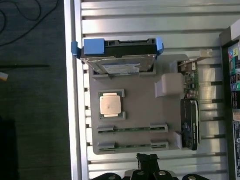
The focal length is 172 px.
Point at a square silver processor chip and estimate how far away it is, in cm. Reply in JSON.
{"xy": [110, 105], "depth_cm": 35.5}
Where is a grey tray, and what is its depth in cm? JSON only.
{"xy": [135, 107], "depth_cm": 36.8}
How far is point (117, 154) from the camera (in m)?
0.375
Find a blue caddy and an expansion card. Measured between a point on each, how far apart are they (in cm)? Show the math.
Blue caddy: pixel (118, 55), depth ≈ 22.3 cm
Expansion card: pixel (190, 121), depth ≈ 30.1 cm
Difference across the image ≈ 15.2 cm
Depth difference = 30.1 - 22.3 = 7.8 cm
Total distance = √(difference across the image² + depth difference²) = √(15.2² + 7.8²) = 17.1 cm
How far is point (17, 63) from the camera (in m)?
1.217
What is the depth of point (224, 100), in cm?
37.1
